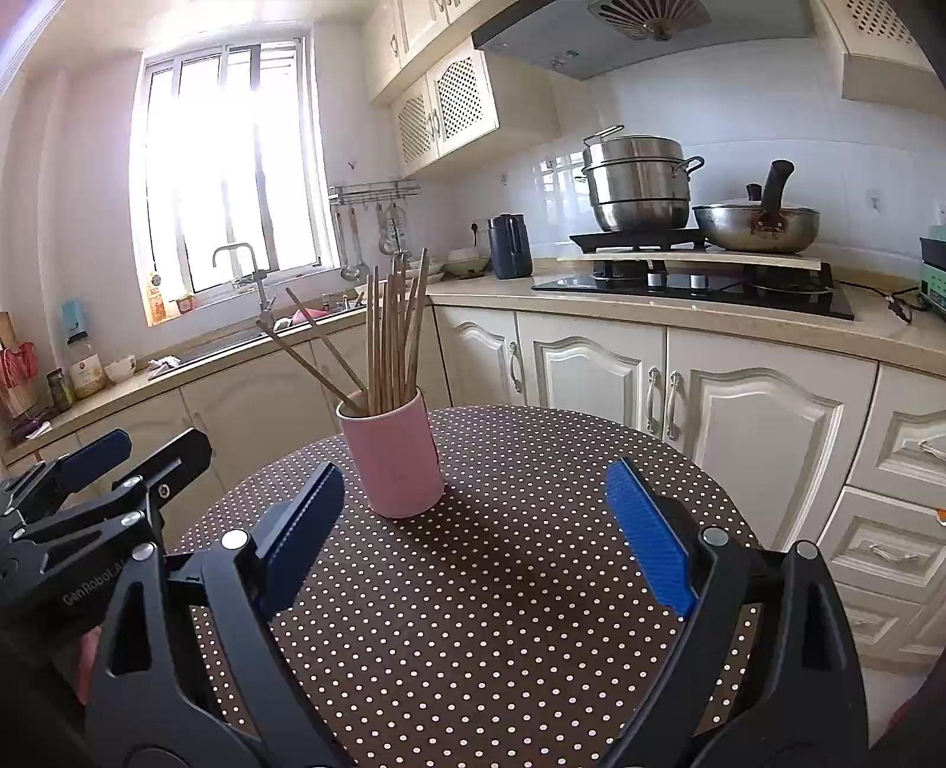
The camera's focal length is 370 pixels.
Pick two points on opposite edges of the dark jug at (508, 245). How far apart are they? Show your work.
Actual span ≈ 13.6 cm
Endpoints: (491, 248), (528, 243)
Apparent span = √((528 − 491)² + (248 − 243)²) = 37 px
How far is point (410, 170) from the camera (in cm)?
156.7
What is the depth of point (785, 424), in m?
0.442
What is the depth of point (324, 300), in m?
1.445
